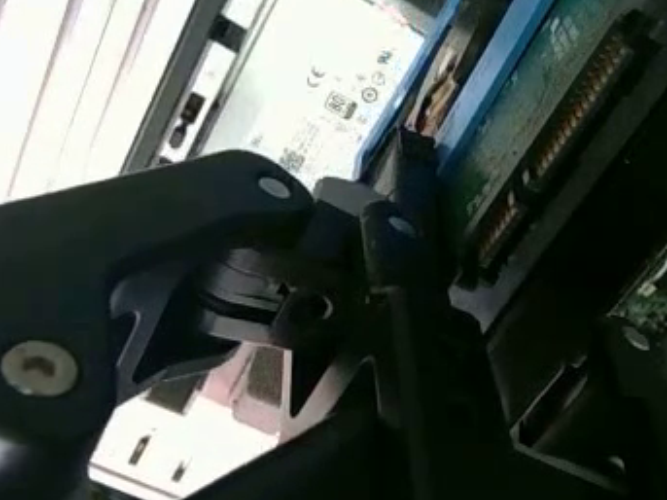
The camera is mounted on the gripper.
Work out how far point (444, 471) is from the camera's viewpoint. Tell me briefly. Depth: 0.072 m.
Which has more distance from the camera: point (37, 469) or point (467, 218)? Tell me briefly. Point (467, 218), I'd say.
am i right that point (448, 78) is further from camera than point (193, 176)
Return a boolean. true
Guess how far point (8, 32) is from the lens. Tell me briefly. I'd say 0.502 m.
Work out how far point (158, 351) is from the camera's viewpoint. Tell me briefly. Looks like 0.104 m.
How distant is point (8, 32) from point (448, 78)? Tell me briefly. Around 0.405 m.
